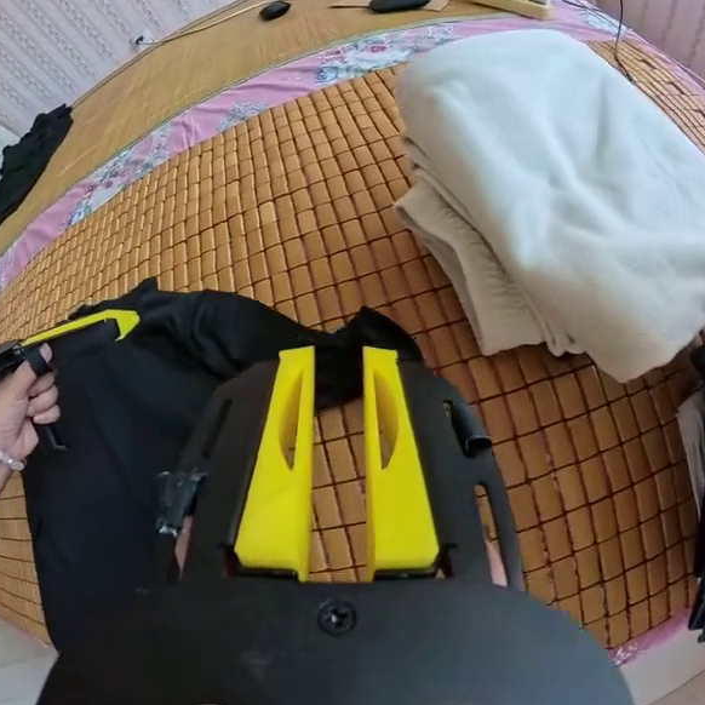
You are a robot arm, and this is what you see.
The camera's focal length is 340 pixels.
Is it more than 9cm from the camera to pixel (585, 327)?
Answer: Yes.
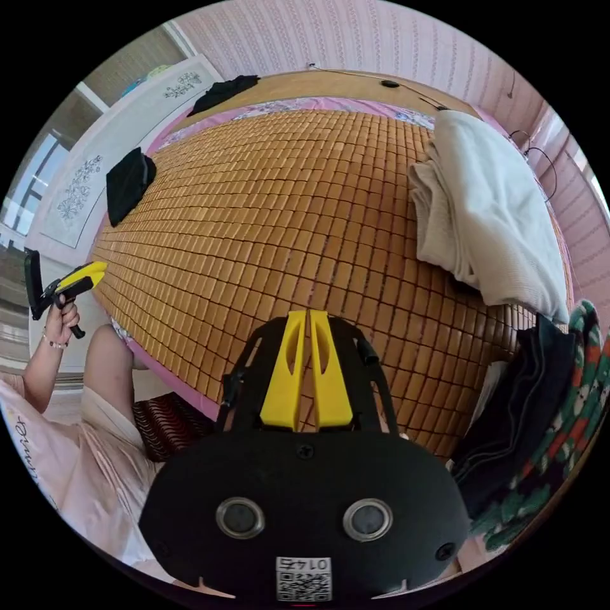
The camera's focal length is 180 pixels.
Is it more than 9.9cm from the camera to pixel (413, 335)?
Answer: Yes.
